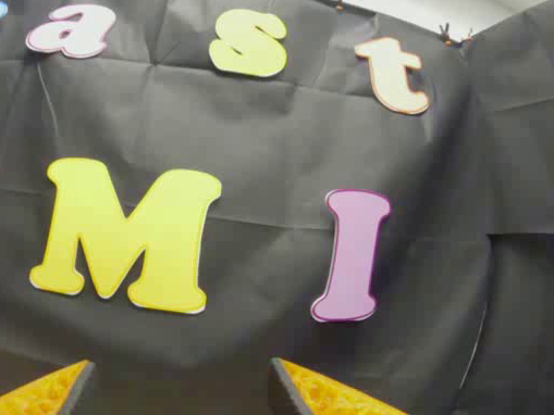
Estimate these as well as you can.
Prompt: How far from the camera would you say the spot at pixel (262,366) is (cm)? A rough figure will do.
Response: 51

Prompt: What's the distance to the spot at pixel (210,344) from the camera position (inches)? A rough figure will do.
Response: 19

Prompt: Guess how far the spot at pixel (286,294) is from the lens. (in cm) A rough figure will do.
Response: 52

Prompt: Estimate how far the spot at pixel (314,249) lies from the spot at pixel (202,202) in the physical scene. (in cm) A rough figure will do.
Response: 19

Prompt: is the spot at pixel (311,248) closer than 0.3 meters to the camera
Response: No.

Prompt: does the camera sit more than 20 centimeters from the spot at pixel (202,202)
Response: Yes.

